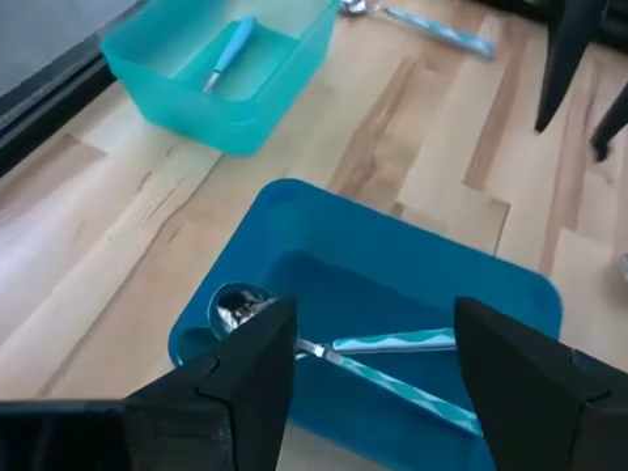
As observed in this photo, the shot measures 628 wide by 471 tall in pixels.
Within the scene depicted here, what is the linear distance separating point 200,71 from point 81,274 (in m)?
0.214

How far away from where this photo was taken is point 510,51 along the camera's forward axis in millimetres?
451

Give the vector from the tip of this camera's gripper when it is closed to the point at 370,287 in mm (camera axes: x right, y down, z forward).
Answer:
(24, 16, 188)

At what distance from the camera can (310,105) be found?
38.8cm

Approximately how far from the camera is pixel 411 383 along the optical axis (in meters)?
0.264

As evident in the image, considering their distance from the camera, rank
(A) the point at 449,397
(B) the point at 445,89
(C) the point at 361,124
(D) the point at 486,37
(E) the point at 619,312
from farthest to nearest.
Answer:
1. (D) the point at 486,37
2. (B) the point at 445,89
3. (C) the point at 361,124
4. (E) the point at 619,312
5. (A) the point at 449,397

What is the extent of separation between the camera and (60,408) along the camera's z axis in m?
0.036

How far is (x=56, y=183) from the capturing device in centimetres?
32.8

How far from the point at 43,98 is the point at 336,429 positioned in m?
0.333

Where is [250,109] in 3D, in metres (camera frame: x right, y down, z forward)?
(-0.045, -0.090, 0.305)

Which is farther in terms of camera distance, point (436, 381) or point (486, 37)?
point (486, 37)

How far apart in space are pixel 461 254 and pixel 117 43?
0.956 feet

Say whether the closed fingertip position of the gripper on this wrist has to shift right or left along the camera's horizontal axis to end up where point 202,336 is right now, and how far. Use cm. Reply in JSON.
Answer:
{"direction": "left", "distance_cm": 7.1}

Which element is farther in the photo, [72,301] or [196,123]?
[196,123]

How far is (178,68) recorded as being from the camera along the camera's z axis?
396mm

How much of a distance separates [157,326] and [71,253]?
8.4 cm

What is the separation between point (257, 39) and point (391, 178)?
207 millimetres

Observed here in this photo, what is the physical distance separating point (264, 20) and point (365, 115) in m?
0.155

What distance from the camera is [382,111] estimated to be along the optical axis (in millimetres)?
389

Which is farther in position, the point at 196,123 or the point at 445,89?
the point at 445,89

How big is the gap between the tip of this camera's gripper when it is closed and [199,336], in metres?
0.128

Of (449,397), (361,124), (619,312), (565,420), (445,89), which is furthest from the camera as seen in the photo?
(445,89)

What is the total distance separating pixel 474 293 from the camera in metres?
0.267

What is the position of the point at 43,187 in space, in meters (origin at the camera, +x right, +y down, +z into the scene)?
(-0.200, -0.035, 0.325)

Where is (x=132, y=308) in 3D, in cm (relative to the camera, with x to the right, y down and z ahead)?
(-11.7, 4.7, 28.2)

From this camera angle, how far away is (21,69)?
1589mm

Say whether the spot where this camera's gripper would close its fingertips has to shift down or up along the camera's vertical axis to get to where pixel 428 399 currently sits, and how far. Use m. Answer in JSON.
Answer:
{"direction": "down", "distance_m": 0.074}
